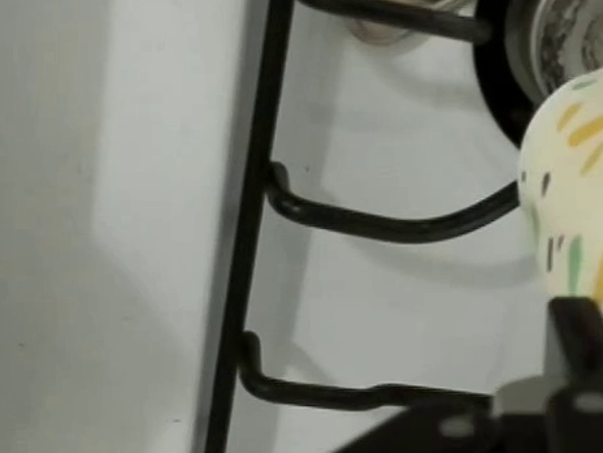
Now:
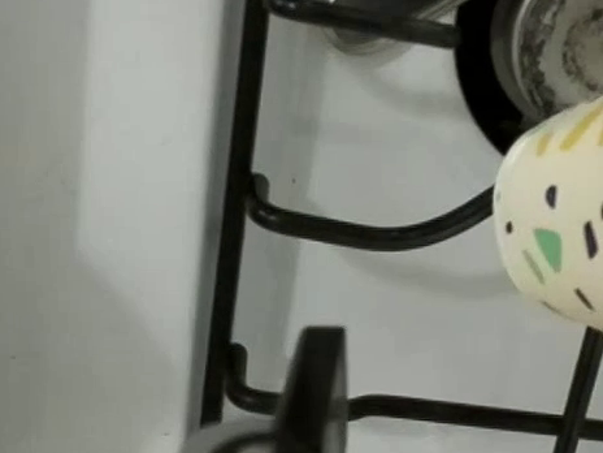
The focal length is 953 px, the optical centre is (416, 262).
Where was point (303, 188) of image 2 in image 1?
[317, 176]
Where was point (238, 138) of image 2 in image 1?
[258, 128]
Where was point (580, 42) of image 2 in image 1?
[599, 37]
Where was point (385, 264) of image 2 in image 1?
[400, 254]
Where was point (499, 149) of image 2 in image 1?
[513, 141]
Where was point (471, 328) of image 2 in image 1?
[478, 318]
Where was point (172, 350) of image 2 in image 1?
[184, 339]
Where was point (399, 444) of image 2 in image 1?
hidden
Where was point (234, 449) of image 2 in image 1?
on the gripper
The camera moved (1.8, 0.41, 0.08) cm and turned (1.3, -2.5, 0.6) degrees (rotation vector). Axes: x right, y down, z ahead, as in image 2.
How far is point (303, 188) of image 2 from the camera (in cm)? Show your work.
Match in image 1: (317, 176)
Lens distortion: small
Without the rotation = (317, 176) rotated by (-1.3, 2.5, -0.6) degrees = (358, 199)
Disparity in x = 358 - 303 = 55 px
Pixels from centre = 358 - 416 = -58 px
Depth = (focal length · move right - pixels from centre · move ahead) / disparity = (953 · 1.8 - (-58) · 0.08) / 55 = (1715.4 - (-4.64)) / 55 = 1720.04 / 55 = 31.3 cm
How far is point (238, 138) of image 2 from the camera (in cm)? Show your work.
Match in image 1: (258, 128)
Lens distortion: small
Without the rotation = (258, 128) rotated by (-1.3, 2.5, -0.6) degrees = (300, 152)
Disparity in x = 300 - 238 = 62 px
Pixels from centre = 300 - 416 = -116 px
Depth = (focal length · move right - pixels from centre · move ahead) / disparity = (953 · 1.8 - (-116) · 0.08) / 62 = (1715.4 - (-9.28)) / 62 = 1724.68 / 62 = 27.8 cm
